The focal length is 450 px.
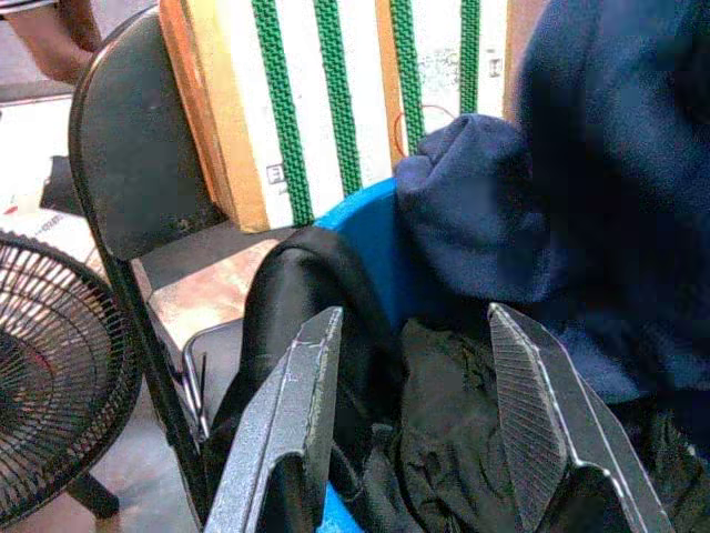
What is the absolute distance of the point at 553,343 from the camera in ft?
0.285

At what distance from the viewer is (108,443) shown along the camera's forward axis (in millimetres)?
520

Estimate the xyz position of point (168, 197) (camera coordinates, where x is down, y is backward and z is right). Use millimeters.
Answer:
(-55, -378, -166)

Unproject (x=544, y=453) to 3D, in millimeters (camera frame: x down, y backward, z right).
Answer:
(32, -73, 30)

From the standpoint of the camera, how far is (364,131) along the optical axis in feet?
1.063

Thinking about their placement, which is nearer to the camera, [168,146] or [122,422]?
[168,146]

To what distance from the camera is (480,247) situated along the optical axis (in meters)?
0.293

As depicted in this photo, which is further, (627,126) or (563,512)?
(627,126)

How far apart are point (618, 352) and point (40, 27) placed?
124.5 centimetres

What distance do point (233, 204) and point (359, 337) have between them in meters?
0.131

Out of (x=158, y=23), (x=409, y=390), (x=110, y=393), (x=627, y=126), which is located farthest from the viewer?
(x=110, y=393)

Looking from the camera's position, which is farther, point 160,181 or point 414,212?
point 160,181

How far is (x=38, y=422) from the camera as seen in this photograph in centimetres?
46.9

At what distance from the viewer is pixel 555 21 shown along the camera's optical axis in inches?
7.94

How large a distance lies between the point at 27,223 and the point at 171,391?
72.7cm

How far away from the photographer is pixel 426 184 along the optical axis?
0.282m

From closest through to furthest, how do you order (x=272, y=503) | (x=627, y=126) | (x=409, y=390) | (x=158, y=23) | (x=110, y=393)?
(x=272, y=503) < (x=627, y=126) < (x=409, y=390) < (x=158, y=23) < (x=110, y=393)

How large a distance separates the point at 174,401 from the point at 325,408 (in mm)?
398

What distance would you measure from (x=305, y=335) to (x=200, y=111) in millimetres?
261

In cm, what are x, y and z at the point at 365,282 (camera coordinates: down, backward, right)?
(1.2, -25.4, 0.1)

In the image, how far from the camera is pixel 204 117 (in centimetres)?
29.8

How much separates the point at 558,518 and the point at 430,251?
237 millimetres

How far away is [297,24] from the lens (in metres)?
0.282
